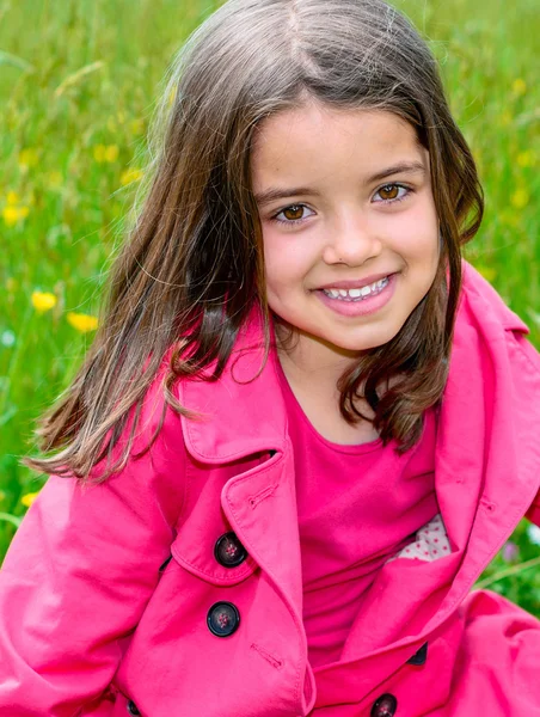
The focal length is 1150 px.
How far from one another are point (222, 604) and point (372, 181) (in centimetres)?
60

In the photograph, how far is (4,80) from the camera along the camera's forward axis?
3434 mm

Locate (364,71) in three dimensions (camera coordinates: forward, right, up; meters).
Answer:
(1.42, 0.12, 0.35)

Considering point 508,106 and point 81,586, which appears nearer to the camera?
point 81,586

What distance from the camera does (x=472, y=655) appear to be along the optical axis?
5.64 ft

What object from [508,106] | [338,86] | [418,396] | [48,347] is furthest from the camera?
[508,106]

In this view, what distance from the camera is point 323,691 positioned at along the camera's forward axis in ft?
5.34

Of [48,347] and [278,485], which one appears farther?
[48,347]

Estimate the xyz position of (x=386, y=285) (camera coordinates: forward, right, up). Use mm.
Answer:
(1552, 157, 99)

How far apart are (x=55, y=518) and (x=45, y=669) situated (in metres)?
0.20

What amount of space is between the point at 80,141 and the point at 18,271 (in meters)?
0.30

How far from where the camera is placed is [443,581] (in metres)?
1.61

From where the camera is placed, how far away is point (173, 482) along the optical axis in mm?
1527

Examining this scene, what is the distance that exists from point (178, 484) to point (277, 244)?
34 cm

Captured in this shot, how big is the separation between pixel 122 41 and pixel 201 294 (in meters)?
1.55

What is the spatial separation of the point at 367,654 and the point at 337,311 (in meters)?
0.47

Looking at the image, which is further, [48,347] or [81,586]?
[48,347]

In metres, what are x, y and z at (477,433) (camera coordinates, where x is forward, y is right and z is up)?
(1.65, 0.30, -0.11)

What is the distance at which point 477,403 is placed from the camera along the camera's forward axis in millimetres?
1670

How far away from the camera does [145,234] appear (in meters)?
1.63

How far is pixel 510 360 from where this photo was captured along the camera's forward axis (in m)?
1.69

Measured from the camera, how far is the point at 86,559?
1516mm

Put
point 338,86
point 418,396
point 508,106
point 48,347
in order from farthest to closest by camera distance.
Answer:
point 508,106 > point 48,347 > point 418,396 > point 338,86
